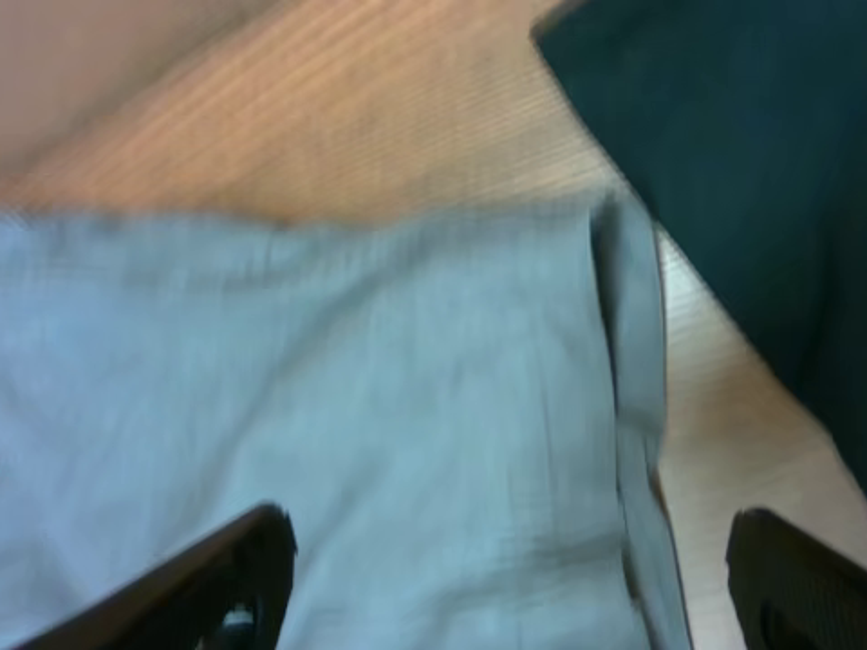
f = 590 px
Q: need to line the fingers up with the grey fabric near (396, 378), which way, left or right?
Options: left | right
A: left
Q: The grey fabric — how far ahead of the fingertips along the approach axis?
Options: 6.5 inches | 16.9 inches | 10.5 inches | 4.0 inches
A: 6.5 inches
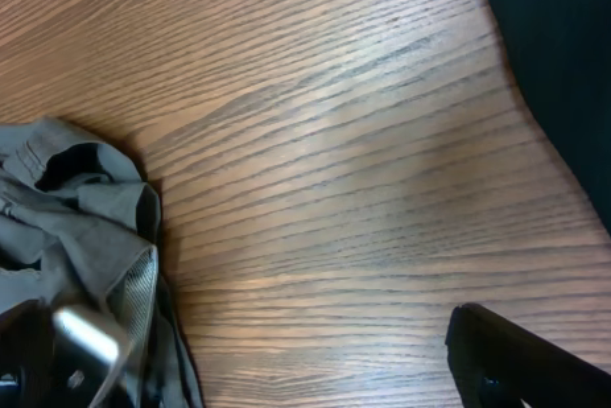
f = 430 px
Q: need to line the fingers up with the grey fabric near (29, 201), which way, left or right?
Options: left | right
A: left
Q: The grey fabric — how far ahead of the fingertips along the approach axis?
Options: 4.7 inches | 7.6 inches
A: 7.6 inches
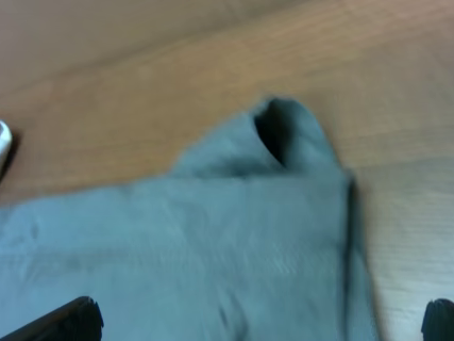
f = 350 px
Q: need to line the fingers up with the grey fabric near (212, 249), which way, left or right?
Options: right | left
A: left
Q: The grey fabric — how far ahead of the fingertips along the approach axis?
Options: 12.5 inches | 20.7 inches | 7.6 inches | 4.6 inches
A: 4.6 inches
